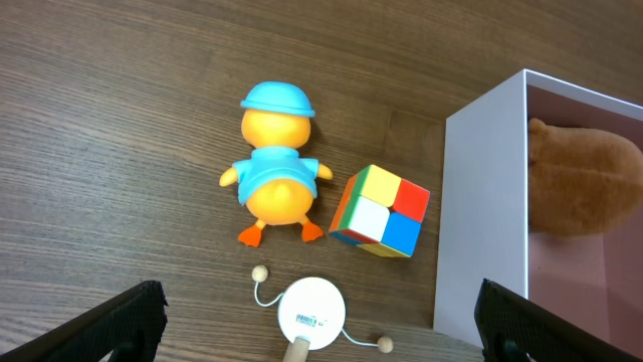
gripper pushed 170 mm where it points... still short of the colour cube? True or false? False
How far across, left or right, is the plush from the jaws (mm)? 207 mm to the right
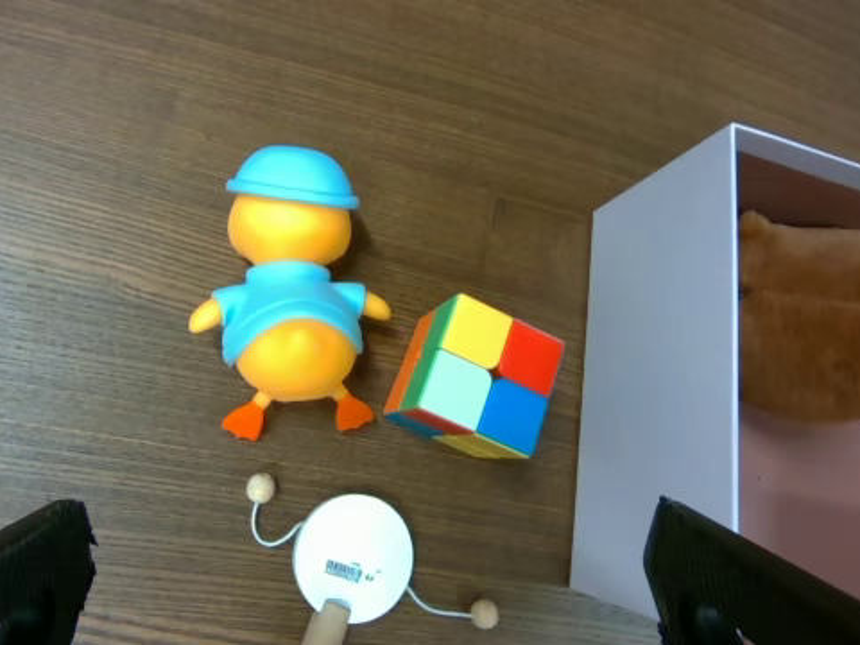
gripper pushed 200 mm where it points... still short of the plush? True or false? False
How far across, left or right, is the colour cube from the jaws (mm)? 37 mm to the right
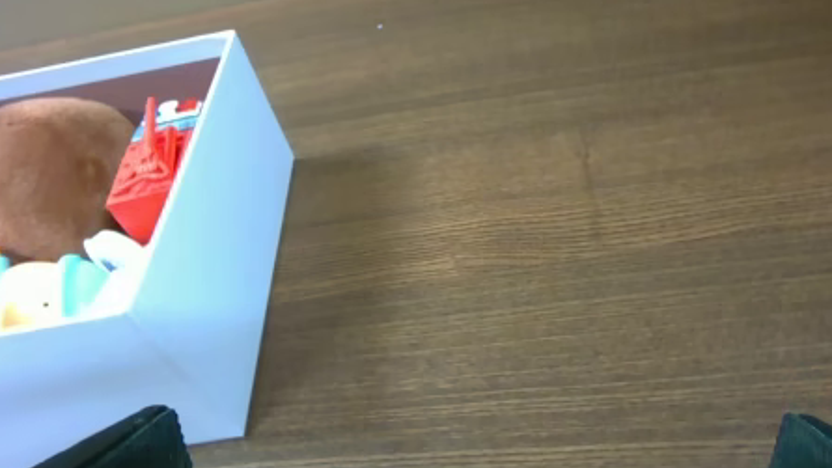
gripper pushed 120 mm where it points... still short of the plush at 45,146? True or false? True
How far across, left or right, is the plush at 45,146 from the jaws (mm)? 212 mm to the left
